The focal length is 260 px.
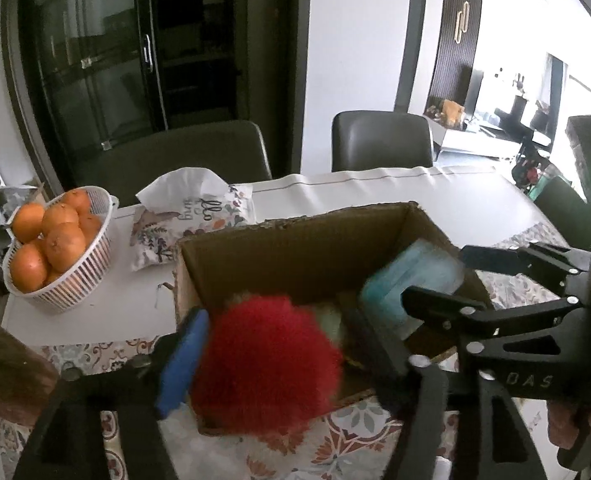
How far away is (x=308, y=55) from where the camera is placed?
1.023 m

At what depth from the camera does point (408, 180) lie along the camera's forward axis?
57.2 cm

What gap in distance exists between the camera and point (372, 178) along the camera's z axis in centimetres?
55.9

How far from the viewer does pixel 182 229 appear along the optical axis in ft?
1.105

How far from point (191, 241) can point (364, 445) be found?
0.273 metres

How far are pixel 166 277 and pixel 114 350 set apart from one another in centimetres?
13.4

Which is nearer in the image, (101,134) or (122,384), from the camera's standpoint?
(122,384)

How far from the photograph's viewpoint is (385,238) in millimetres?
269

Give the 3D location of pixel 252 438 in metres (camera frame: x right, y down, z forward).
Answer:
(-0.041, 0.207, 0.207)

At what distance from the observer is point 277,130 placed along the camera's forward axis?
1515 mm

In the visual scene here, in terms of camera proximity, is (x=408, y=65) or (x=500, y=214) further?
(x=408, y=65)

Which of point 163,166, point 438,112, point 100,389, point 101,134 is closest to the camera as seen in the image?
point 100,389

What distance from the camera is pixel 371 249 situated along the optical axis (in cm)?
27.4

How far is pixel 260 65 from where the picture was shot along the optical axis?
3.891 ft

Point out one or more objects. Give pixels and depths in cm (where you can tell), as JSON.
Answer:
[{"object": "floral tissue pouch", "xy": [186, 220], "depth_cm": 34.3}, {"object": "red fluffy ball", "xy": [268, 364]}, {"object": "open cardboard box", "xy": [295, 245], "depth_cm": 23.1}]

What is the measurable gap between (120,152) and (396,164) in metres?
0.680

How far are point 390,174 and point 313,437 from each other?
0.557m

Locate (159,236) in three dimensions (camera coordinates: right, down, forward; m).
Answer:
(-0.192, -0.006, 0.329)
